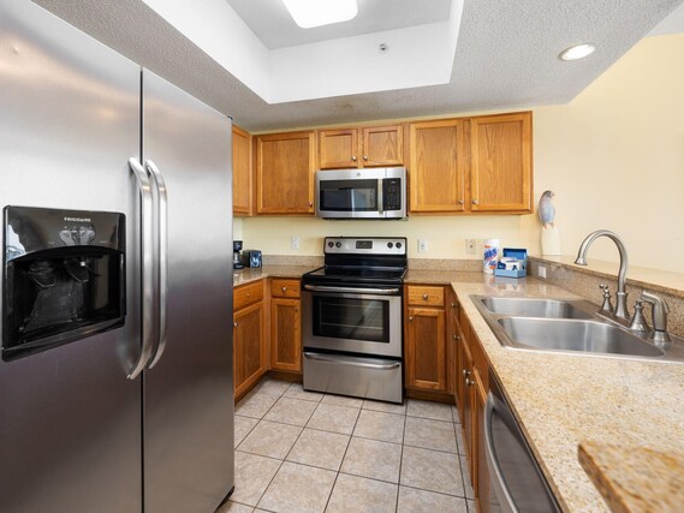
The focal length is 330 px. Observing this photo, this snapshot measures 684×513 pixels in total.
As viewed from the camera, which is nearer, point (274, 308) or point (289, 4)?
point (289, 4)

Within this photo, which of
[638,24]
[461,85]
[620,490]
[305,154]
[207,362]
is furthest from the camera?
[305,154]

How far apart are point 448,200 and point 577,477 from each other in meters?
2.31

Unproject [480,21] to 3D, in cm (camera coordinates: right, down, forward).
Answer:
(65, -112, 158)

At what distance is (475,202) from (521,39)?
1092 mm

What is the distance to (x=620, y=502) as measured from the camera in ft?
0.97

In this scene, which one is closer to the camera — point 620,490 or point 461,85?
point 620,490

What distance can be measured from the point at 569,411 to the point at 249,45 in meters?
2.64

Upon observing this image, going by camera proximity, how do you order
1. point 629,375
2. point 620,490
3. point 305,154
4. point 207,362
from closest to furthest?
point 620,490, point 629,375, point 207,362, point 305,154

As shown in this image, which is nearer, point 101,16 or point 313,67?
point 101,16

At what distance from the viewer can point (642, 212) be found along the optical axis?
2.53 meters

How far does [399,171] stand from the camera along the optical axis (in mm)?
2571

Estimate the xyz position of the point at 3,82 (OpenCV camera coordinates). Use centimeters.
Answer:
(-70, -36, 67)

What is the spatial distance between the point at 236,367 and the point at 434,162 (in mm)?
2103

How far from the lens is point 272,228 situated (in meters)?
3.27

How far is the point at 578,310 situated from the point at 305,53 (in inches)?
95.3

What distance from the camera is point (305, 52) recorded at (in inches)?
97.3

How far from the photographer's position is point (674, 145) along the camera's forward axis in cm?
246

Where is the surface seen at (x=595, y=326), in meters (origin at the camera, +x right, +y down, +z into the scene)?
(1.00, 0.28, 1.32)

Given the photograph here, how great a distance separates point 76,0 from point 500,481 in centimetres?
229

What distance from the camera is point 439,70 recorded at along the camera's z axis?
221cm

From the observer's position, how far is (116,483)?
0.94m

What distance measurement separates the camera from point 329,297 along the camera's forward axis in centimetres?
244
